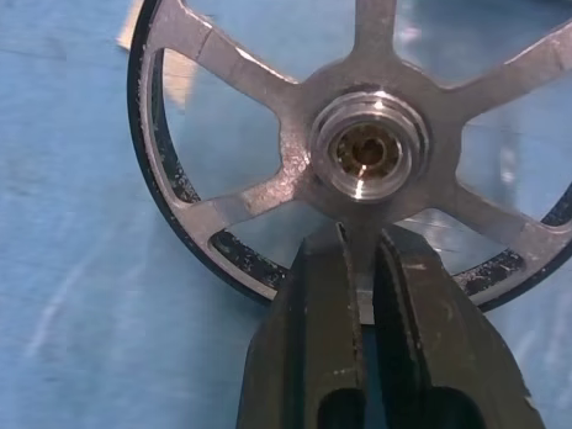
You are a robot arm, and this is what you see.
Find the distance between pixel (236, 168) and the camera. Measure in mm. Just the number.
120
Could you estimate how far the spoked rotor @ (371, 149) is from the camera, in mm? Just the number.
88
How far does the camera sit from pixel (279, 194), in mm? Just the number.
94
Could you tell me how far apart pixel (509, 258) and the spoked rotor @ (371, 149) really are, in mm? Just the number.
35
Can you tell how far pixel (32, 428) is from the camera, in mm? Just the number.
110
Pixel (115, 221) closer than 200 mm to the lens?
Yes.
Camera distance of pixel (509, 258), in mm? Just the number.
93
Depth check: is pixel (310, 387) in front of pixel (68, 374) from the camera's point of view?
Yes.
